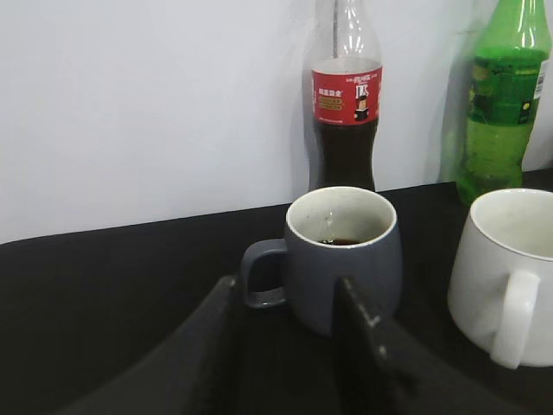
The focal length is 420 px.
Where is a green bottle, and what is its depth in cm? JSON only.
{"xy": [505, 96], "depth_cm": 39.2}
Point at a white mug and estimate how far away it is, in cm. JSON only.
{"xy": [510, 269], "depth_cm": 26.3}
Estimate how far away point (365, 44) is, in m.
0.375
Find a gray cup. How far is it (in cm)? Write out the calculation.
Pixel: (341, 254)
Endpoints: (240, 267), (401, 256)
Span in pixels = √((401 − 240)² + (267 − 256)²) = 161 px
Actual span ≈ 11.6 cm
Depth = focal length × actual span ÷ span in pixels = 420 × 11.6 ÷ 161 = 30.3 cm
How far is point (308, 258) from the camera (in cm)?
28.5
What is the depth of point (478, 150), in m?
0.430
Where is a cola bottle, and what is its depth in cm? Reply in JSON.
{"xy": [346, 113], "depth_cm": 38.0}
